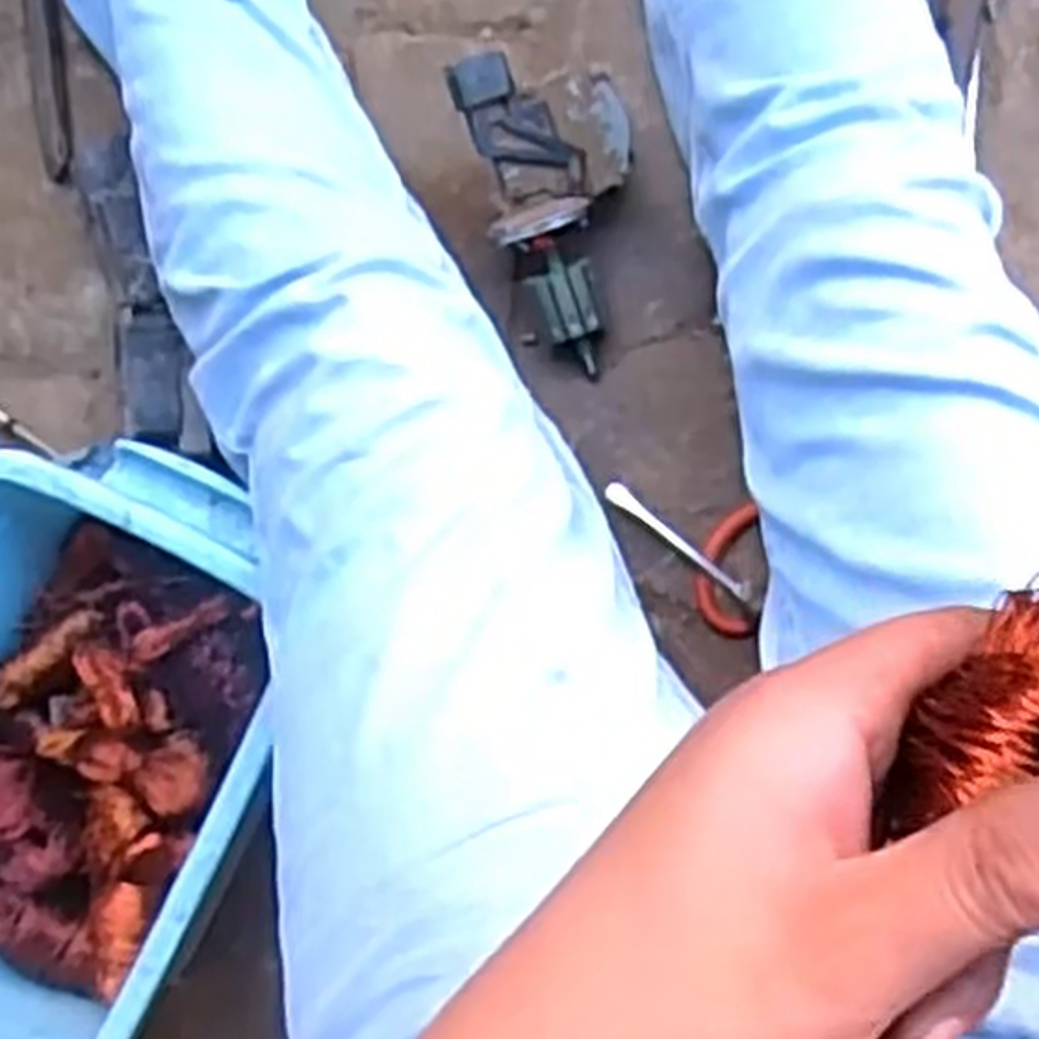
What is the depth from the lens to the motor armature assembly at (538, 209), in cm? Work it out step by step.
Opposite edges: (500, 50), (594, 379)
True span parallel to the image plane ≈ 18.1 cm
Apparent span = √((594 - 500)² + (379 - 50)²) = 342 px
Focal length ≈ 1360 px
Distance = focal length · true span / apparent span = 1360 · 18.1 / 342 = 72.0 cm
